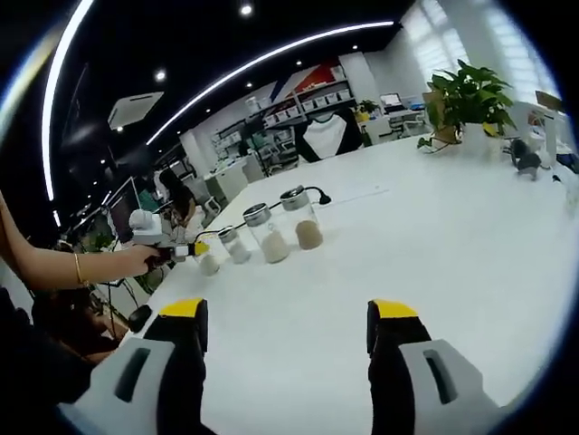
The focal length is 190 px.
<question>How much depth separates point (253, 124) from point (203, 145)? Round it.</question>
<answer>189 cm</answer>
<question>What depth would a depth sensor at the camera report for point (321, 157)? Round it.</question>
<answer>116 cm</answer>
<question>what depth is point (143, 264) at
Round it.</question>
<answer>29 cm</answer>
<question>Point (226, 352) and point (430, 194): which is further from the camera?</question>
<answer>point (430, 194)</answer>
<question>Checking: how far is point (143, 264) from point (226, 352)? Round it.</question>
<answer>23 cm</answer>
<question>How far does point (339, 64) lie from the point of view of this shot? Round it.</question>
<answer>356 cm</answer>
